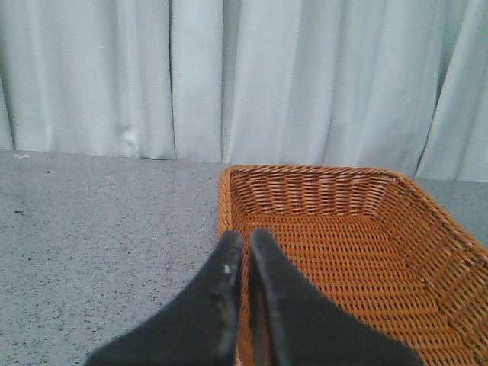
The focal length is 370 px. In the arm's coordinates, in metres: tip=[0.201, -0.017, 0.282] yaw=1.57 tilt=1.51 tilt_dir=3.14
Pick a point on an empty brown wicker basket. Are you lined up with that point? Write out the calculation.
Empty brown wicker basket: pixel (427, 220)
Where the gripper would land, going straight down: (243, 274)
Error right in the image ≈ 0.215 m
Error up in the image ≈ 0.255 m
Image right, in the arm's axes = (cos(yaw), sin(yaw)) = (cos(1.57), sin(1.57)) = (0.001, 1.000)
Image up, in the arm's axes = (-sin(yaw), cos(yaw)) = (-1.000, 0.001)
Move = error right × image right + error up × image up = 0.215 × (0.001, 1.000) + 0.255 × (-1.000, 0.001) = (-0.255, 0.215) m
Goal = tip + move = (0.201, -0.017) + (-0.255, 0.215) = (-0.054, 0.198) m
Length of the move = √((-0.255)² + 0.215²) = 0.334 m
Lined up (within 0.02 m)? 0.334 ≥ 0.02, so no
